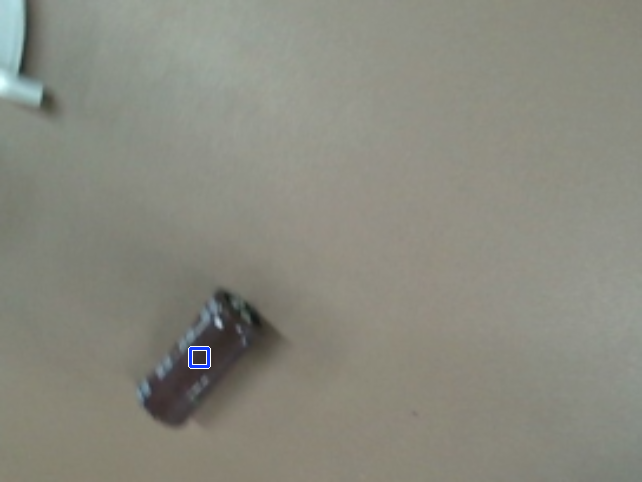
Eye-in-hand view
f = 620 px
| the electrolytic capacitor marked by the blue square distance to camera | 0.27 metres |
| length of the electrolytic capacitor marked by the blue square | 0.07 metres |
